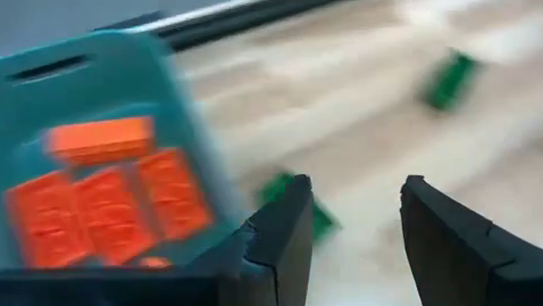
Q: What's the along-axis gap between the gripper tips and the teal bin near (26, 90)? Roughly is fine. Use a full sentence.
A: The axial distance from the jaws to the teal bin near (26, 90) is 151mm.
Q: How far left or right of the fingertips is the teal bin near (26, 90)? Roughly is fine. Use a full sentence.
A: The lateral offset of the teal bin near (26, 90) from the gripper fingertips is 219mm to the left.
